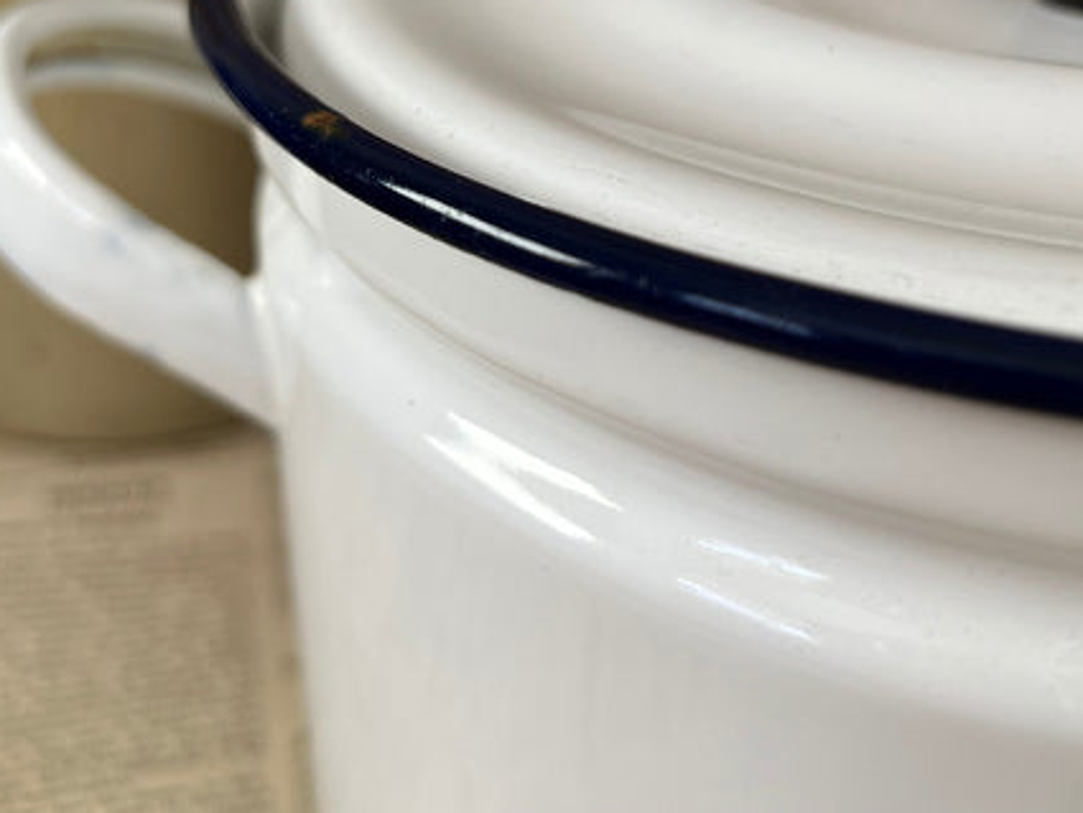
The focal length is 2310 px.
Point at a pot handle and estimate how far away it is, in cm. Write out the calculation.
Position in the image: (85, 212)
Edges: (14, 8), (263, 421)
Apparent span = sqrt((263 - 14)**2 + (421 - 8)**2) = 482 px
Real span ~ 8.9 cm
Distance from the camera = focal length * real span / apparent span = 2310 * 8.9 / 482 = 42.7 cm
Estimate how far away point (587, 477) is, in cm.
34.6
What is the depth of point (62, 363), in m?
0.572
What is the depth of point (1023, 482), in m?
0.320
